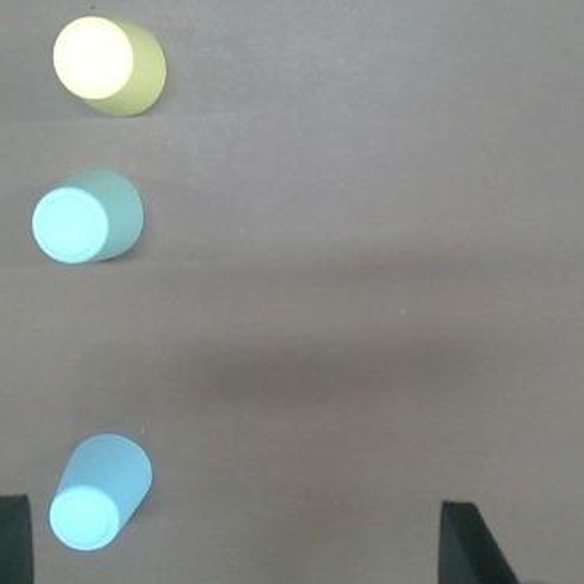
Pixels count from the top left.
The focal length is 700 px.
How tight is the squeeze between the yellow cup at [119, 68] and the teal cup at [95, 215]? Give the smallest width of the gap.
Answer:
4.7 cm.
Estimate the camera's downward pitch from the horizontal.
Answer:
78°.
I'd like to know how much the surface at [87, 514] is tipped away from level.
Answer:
4°.
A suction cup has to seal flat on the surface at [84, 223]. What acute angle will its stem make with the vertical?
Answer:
0°.
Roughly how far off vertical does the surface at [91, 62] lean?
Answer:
90°.
